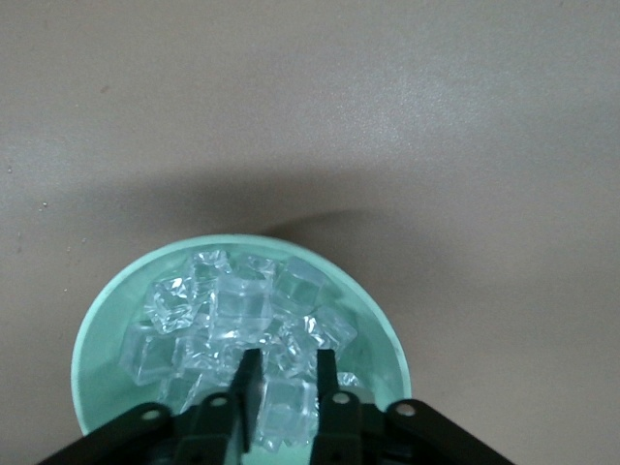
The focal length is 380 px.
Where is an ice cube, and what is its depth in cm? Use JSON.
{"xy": [170, 312], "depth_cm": 17.3}
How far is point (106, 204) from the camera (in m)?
0.188
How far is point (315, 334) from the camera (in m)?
0.179
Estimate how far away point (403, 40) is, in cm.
16.6
